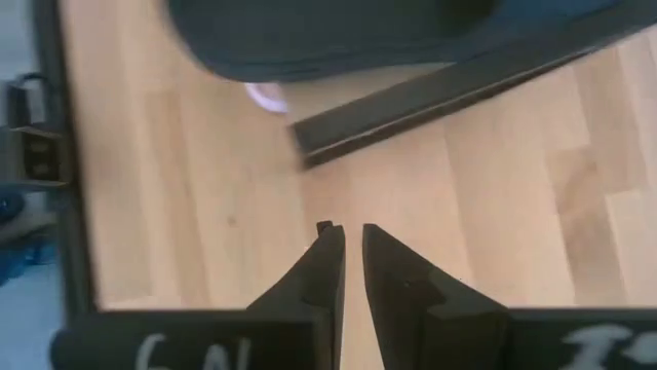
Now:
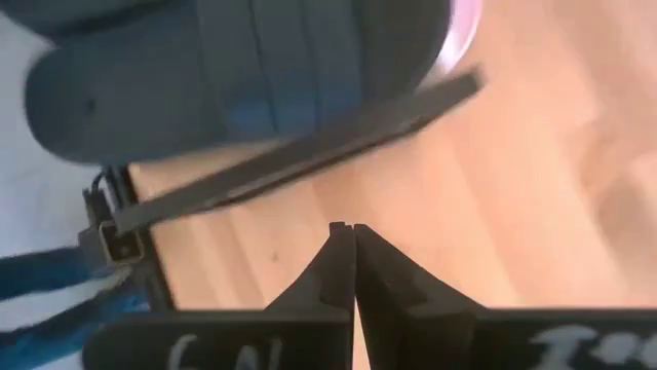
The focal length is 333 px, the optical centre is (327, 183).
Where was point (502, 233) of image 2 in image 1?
[478, 240]
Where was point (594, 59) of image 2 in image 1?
[593, 89]
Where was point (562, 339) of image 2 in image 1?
on the gripper
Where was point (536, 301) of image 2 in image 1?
hidden
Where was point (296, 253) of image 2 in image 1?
[256, 218]
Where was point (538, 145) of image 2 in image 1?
[528, 159]
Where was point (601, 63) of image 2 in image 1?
[597, 94]
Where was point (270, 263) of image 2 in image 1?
[223, 224]
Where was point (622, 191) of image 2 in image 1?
[594, 221]
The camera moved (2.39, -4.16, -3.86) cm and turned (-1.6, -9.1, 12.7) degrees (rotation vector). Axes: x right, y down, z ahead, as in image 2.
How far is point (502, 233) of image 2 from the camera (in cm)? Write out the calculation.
In image 1: (478, 240)
Lens distortion: small
Corrected for the turn = (478, 240) rotated by (1.6, 9.1, -12.7) degrees = (555, 192)
Disparity in x = 555 - 502 = 53 px
Pixels from centre = 555 - 327 = 228 px
Depth = (focal length * move right - pixels from centre * move ahead) / disparity = (333 * 2.39 - 228 * (-3.86)) / 53 = (795.87 - (-880.08)) / 53 = 1675.95 / 53 = 31.6 cm
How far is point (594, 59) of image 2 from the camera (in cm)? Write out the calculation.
In image 1: (593, 89)
Lens distortion: small
Corrected for the turn = (593, 89) rotated by (1.6, 9.1, -12.7) degrees = (662, -9)
Disparity in x = 662 - 594 = 68 px
Pixels from centre = 662 - 327 = 335 px
Depth = (focal length * move right - pixels from centre * move ahead) / disparity = (333 * 2.39 - 335 * (-3.86)) / 68 = (795.87 - (-1293.1)) / 68 = 2088.97 / 68 = 30.7 cm
